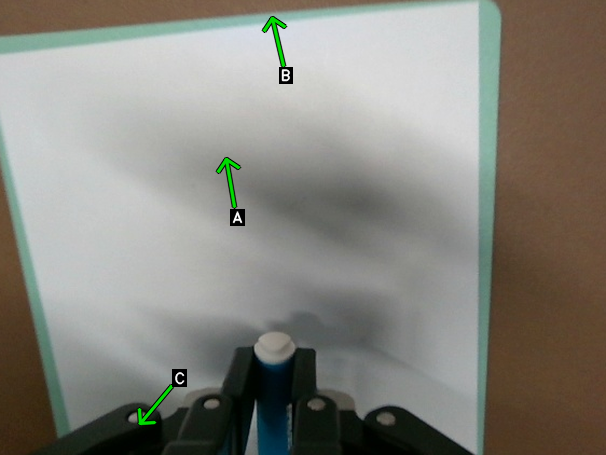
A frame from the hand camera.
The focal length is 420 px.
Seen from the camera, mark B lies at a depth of 17.0 centimeters.
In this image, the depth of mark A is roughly 18.4 centimeters.
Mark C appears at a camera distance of 10.8 centimeters.
